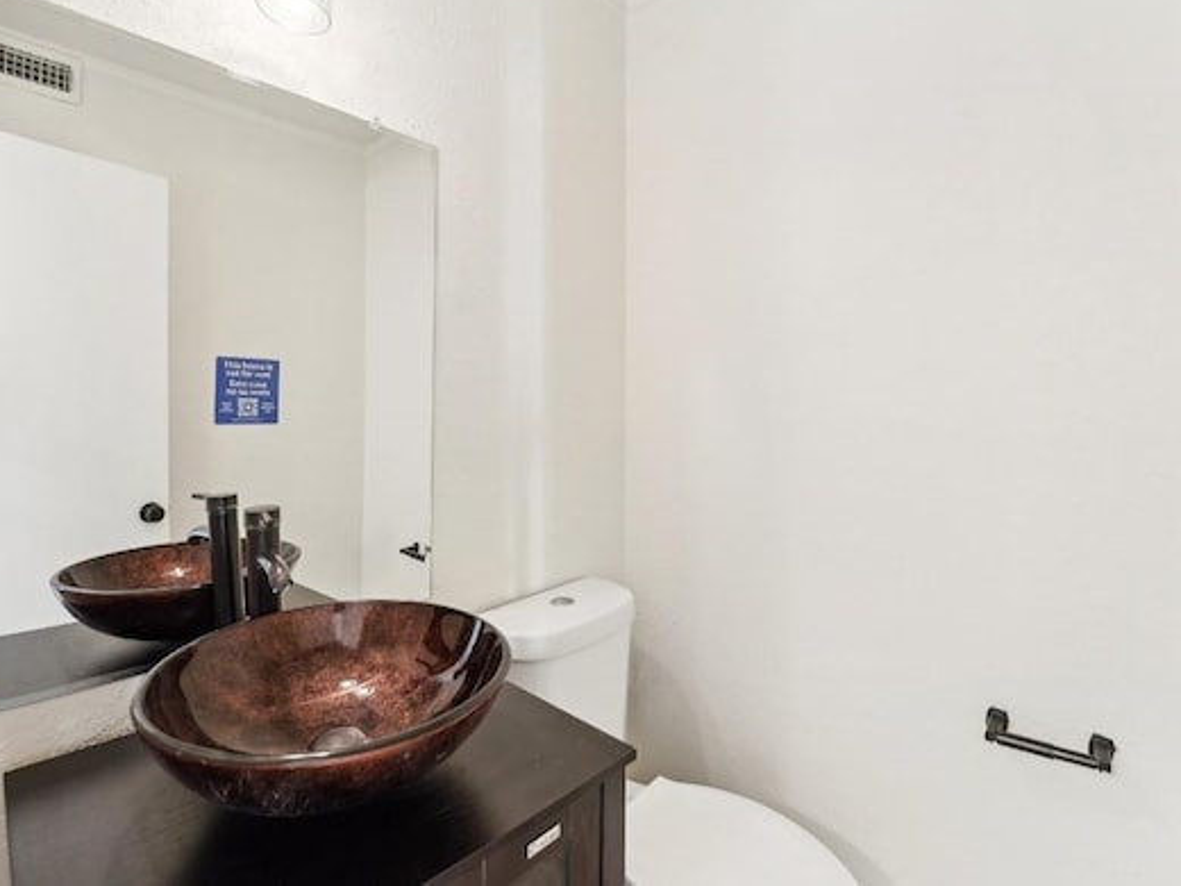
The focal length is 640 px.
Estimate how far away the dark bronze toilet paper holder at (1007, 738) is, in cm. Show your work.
Edges: (983, 723), (1114, 757)
Actual size ≈ 23.3 cm
Size in the image = √((1114 - 983)² + (757 - 723)²) = 135 px
Depth = focal length · actual size / size in the image = 640 · 23.3 / 135 = 110.5 cm
